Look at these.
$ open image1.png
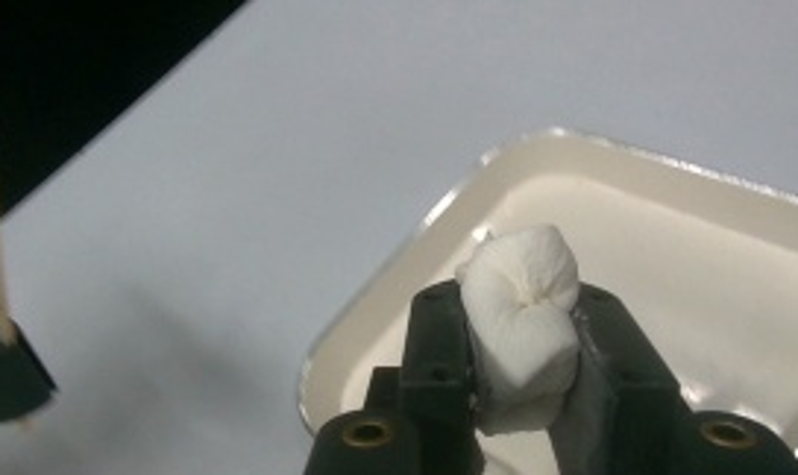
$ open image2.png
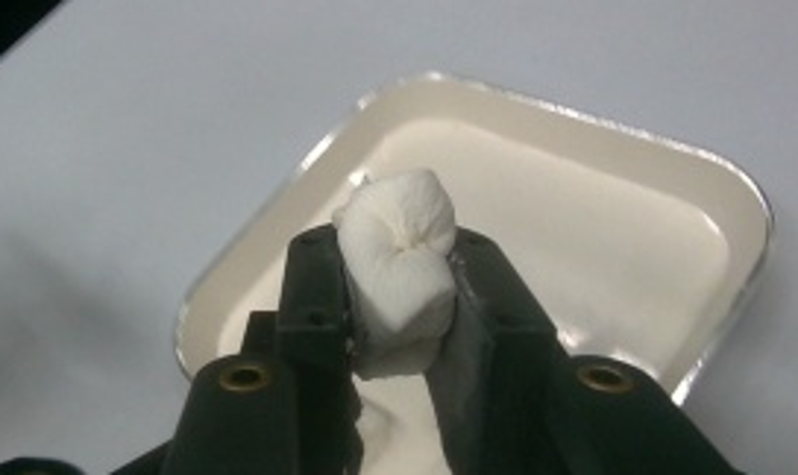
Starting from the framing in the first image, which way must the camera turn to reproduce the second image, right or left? right
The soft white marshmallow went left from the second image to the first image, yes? no
